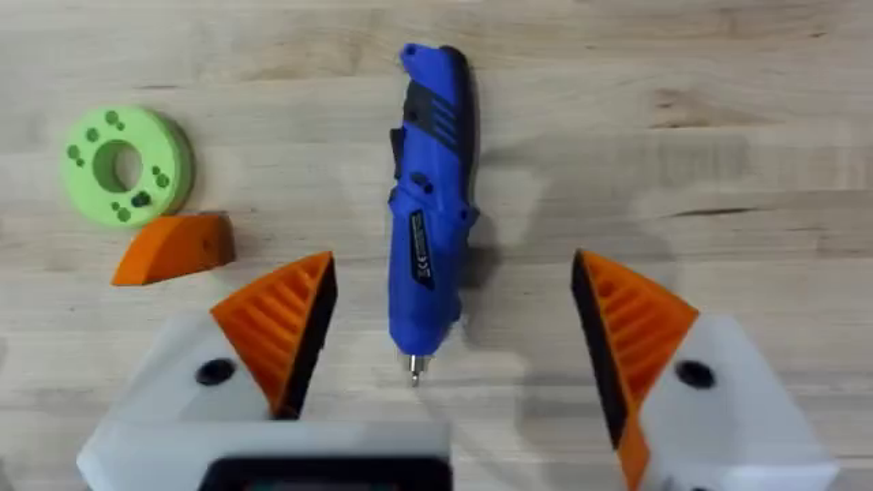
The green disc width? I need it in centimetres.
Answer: 9.1 cm
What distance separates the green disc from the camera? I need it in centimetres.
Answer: 35.1 cm
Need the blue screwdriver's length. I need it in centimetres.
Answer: 19.6 cm
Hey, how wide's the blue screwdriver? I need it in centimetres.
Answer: 5.6 cm
